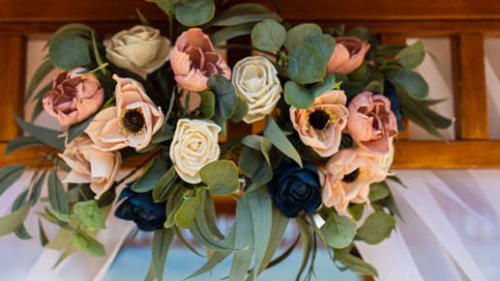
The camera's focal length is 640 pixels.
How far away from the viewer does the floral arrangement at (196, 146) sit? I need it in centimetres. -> 67.5 centimetres
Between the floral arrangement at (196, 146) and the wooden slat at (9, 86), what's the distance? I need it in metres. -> 0.334 metres
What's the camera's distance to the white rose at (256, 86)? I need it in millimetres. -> 708 millimetres
